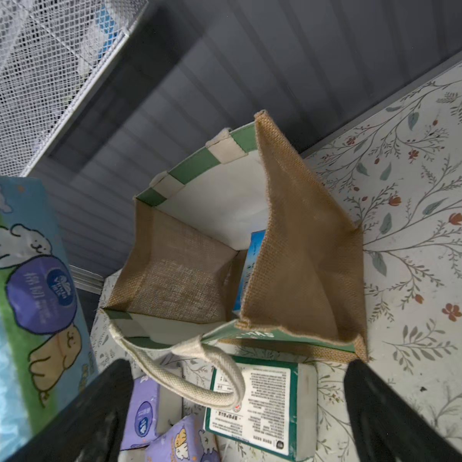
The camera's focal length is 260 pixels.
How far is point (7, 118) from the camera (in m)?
0.346
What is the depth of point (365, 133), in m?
0.454
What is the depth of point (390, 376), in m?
0.293
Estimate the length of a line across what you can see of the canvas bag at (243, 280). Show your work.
Actual size ≈ 29.3 cm
Opposite edges: (139, 365), (338, 205)
Size in the image = √((338 - 139)² + (365 - 205)²) = 255 px
